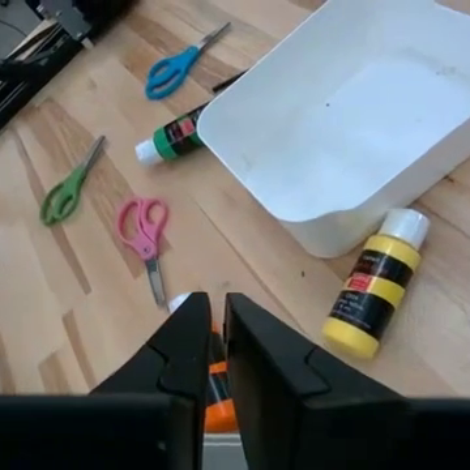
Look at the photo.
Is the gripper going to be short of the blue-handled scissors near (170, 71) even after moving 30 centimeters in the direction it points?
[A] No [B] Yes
B
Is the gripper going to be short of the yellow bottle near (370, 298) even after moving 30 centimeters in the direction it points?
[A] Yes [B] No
B
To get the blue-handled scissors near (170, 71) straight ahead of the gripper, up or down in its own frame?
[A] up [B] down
A
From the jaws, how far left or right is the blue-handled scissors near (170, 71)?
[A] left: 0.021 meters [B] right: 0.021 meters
A
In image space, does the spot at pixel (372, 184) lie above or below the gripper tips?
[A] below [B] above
B
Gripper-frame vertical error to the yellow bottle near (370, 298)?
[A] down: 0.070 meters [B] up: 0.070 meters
A
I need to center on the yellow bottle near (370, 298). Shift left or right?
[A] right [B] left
A
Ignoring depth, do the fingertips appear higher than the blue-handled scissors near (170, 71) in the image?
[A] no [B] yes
A
